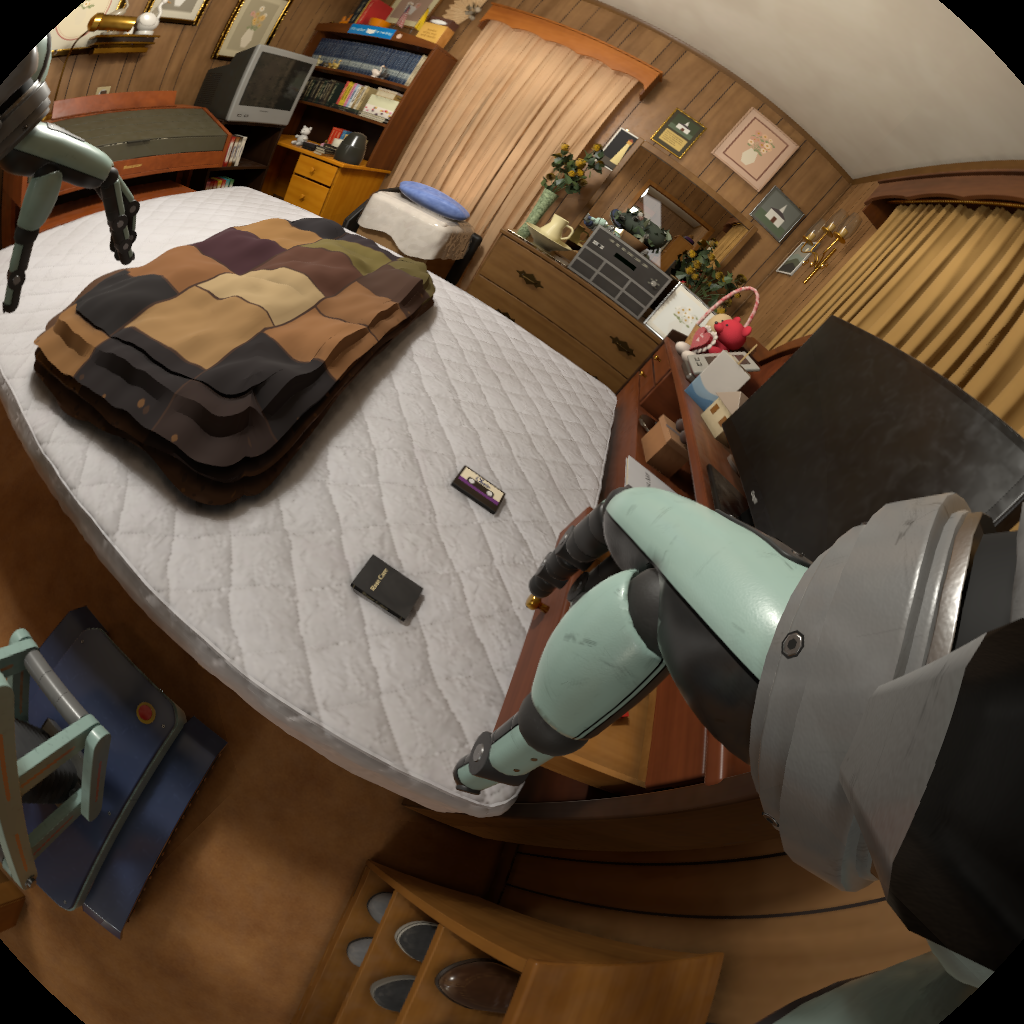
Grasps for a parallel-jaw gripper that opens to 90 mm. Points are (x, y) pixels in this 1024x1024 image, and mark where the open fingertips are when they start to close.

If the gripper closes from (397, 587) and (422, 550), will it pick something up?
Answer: No

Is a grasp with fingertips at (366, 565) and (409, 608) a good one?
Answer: No

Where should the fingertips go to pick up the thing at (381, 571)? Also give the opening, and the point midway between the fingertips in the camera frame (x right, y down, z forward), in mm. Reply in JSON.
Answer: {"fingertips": [[373, 609], [401, 566]], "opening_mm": 89, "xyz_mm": [-178, 108, 550]}

